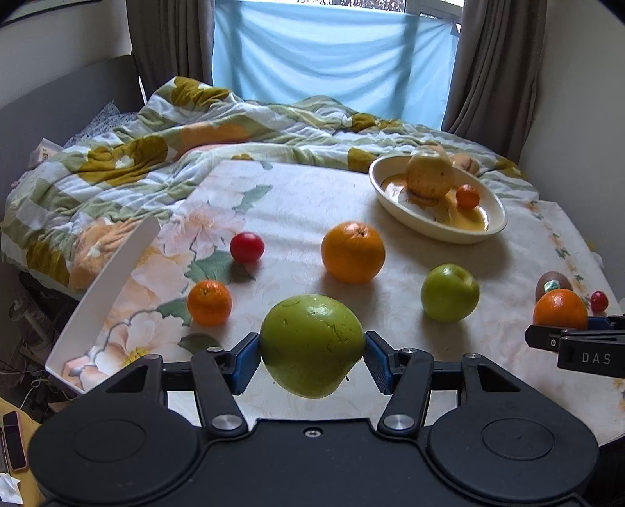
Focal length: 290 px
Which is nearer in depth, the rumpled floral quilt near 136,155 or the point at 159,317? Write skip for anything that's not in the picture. the point at 159,317
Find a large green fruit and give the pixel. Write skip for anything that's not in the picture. 312,343
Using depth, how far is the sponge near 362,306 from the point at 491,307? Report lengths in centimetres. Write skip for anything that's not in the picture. skip
